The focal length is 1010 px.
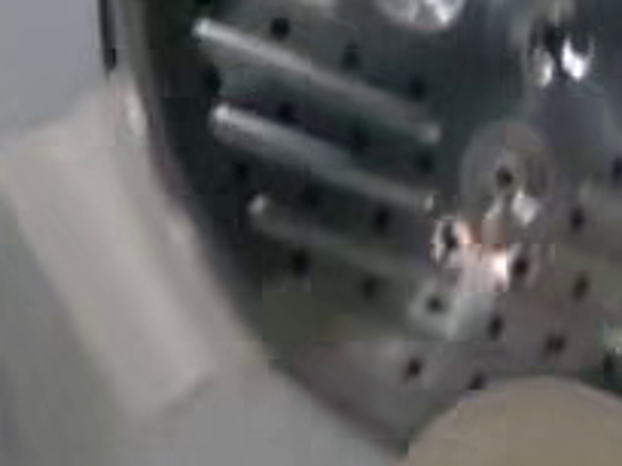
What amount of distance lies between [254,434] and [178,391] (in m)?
0.209

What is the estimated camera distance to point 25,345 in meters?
0.469

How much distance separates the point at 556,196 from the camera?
0.358 meters

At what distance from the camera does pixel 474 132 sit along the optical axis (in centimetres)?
35.2

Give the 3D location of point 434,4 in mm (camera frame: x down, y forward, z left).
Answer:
(-77, 347, -43)

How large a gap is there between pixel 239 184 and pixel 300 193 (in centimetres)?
2.0

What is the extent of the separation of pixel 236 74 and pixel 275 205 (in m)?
0.043

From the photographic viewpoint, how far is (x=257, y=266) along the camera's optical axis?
338mm

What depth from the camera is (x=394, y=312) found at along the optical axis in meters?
0.350

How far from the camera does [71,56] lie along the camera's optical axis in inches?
18.45

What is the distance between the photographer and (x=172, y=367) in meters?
0.286

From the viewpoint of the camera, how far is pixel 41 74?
0.467m

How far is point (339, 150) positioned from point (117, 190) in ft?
0.292

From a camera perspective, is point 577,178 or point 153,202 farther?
point 577,178

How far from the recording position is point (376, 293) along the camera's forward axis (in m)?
0.349

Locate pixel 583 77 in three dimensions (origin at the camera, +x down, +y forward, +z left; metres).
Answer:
(-0.056, 0.358, -0.098)

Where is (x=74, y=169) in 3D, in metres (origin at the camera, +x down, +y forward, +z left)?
(-0.016, 0.280, 0.059)

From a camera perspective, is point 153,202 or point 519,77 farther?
point 519,77

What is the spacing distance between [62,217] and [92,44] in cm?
20.5

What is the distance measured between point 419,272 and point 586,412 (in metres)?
0.130
